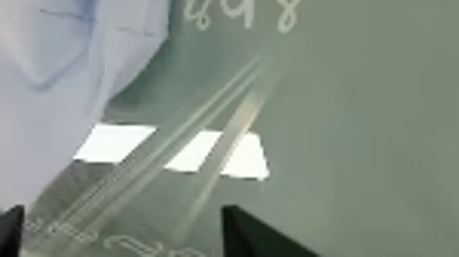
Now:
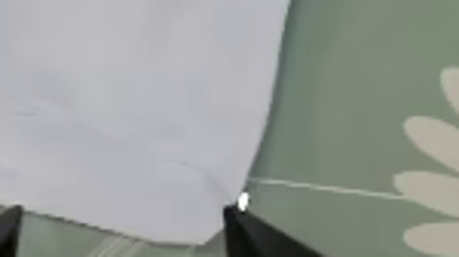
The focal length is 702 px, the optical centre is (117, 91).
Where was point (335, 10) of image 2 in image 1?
out of view
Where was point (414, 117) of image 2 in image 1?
out of view
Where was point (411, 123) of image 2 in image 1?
out of view
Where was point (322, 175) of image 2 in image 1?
out of view
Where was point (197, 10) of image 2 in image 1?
out of view
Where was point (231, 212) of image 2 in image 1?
on the gripper
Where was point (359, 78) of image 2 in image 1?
out of view
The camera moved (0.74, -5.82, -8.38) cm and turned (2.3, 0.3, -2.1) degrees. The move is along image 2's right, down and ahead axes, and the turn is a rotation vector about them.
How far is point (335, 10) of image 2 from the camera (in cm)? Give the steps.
Same point in image 1: out of view, so can't triangulate
Depth by eye: about 22.7 cm
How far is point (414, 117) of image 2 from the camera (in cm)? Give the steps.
Same point in image 1: out of view, so can't triangulate
Depth by eye: about 22.7 cm
